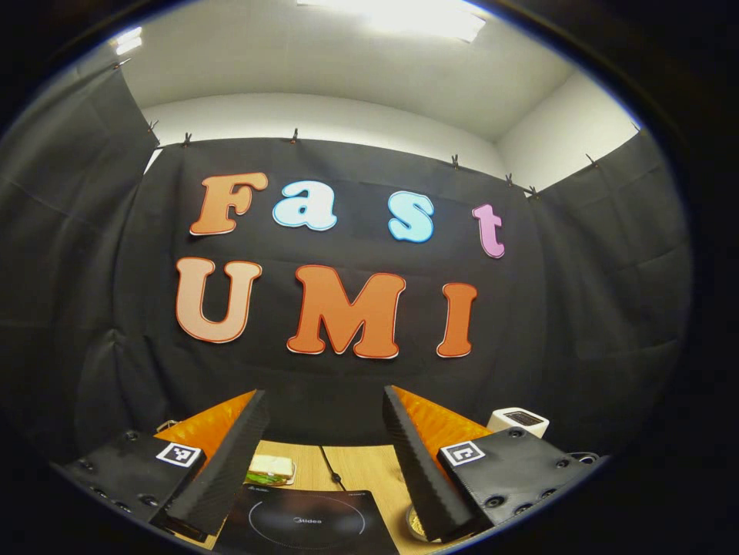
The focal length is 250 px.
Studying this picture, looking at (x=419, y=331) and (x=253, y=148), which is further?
(x=253, y=148)

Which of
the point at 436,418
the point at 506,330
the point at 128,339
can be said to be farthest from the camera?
the point at 506,330

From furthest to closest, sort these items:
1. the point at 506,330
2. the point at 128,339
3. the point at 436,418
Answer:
the point at 506,330
the point at 128,339
the point at 436,418

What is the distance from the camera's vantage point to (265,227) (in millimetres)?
748

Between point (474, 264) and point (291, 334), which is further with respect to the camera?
point (474, 264)

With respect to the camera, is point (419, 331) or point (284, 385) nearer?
point (284, 385)

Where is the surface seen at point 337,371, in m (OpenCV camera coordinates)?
(-0.085, 0.314, 0.669)

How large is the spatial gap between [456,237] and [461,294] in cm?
25.1

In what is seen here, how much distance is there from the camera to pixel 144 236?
59.3 centimetres

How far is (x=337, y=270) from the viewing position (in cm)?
74.0

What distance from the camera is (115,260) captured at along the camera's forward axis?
495 mm

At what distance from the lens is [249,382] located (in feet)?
1.97

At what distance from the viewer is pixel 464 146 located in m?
2.17

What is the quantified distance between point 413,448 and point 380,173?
1040 mm

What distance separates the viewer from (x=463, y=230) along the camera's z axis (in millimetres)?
911

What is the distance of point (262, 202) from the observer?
2.584 ft

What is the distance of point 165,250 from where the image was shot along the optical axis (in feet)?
2.08

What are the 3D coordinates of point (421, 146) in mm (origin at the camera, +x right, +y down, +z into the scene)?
(560, -1381, 1975)

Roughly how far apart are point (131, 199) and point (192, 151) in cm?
45.7

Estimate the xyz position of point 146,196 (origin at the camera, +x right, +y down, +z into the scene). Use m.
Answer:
(-0.901, -0.400, 0.640)

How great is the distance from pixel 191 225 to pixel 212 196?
0.16m

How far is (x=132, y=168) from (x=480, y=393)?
178.9cm

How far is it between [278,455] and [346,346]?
1.433ft
